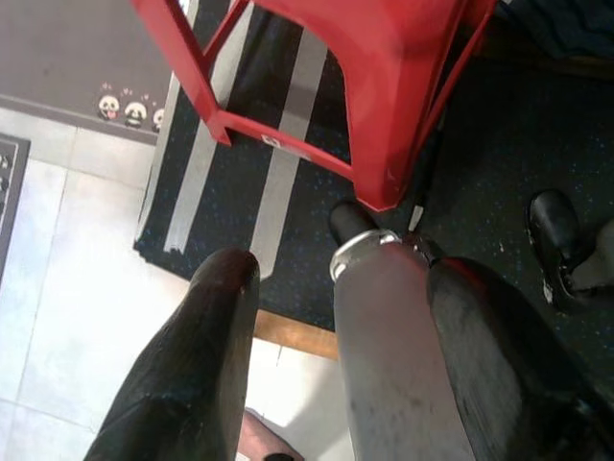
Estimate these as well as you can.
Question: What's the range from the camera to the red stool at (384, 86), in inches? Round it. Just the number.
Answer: 11

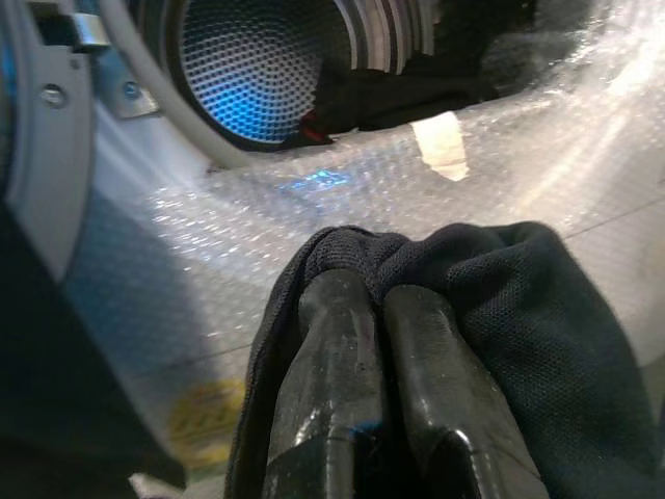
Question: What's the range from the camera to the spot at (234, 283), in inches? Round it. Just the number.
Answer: 10

